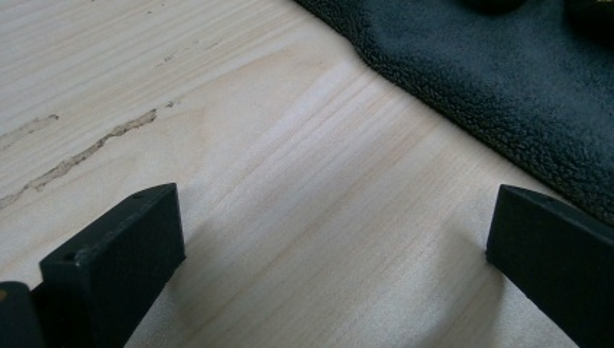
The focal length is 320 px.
> Out of pixel x=487, y=110 and pixel x=448, y=303, which is closer in?
pixel x=448, y=303
> Out of pixel x=352, y=36 and pixel x=70, y=183, which is closer in?
pixel x=70, y=183
> How distant is pixel x=70, y=183 from pixel x=346, y=119?
about 10.0 centimetres
